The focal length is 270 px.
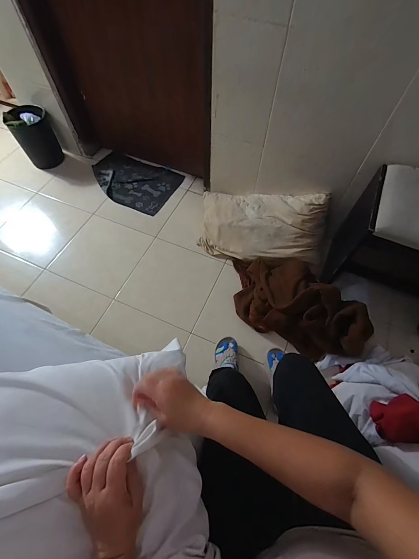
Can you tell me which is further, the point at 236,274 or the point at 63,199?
the point at 63,199

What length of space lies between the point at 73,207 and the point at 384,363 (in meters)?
1.615

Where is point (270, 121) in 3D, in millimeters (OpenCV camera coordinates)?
(240, -620, 1042)

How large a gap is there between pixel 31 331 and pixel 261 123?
3.499ft

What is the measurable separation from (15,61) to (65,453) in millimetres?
1753

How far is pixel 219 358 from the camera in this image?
104.7 cm

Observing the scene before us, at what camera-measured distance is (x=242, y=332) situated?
1.199 meters

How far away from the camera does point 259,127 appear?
1.082m

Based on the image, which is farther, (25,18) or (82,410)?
(25,18)

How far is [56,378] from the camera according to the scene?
421mm

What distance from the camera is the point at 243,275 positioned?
1.260 m

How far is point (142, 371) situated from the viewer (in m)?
0.469

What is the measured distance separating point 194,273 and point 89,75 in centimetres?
113.9

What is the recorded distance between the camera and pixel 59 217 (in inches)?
56.57

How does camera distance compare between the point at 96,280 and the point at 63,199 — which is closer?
the point at 96,280

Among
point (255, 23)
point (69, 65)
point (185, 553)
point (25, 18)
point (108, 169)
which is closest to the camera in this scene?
point (185, 553)

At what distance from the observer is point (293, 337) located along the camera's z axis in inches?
43.28

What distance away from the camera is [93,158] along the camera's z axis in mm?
1684

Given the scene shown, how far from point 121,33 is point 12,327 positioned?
4.333 feet

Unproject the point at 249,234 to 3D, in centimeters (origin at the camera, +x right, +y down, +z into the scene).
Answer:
(18.9, -21.3, 126.4)

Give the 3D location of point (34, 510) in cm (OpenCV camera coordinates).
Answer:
(-21.1, 27.8, 32.1)

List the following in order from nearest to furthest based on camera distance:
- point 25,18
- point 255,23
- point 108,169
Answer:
point 255,23
point 25,18
point 108,169

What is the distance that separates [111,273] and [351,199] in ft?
3.766
